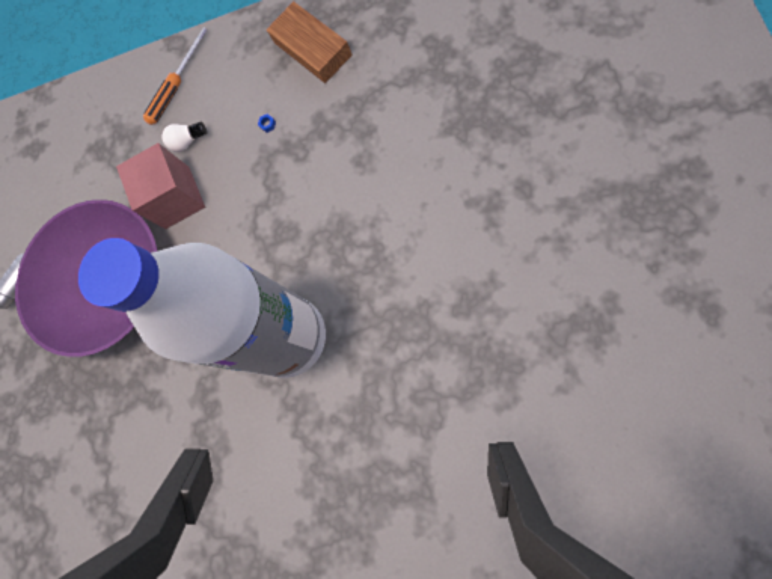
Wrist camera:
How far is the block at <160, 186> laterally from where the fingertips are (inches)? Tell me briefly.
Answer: Estimate: 6.4 inches to the left.
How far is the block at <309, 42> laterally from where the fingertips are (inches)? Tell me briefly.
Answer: Estimate: 2.0 inches to the left.
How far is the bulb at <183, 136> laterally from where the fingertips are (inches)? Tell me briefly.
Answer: Estimate: 6.2 inches to the left.
